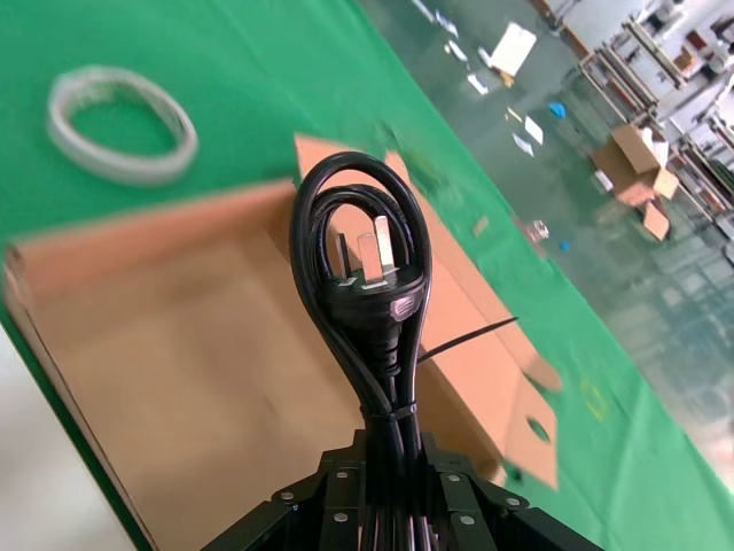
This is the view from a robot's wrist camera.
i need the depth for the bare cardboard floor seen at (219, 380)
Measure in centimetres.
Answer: 26.5 centimetres
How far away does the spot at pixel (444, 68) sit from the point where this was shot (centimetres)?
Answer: 321.7 centimetres
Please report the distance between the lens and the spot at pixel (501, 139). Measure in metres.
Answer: 3.180 metres
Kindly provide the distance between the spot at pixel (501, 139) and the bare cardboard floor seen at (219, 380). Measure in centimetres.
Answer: 326.3 centimetres
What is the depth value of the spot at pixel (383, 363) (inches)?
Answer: 5.1 inches
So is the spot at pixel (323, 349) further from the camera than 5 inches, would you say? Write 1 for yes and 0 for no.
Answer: 1
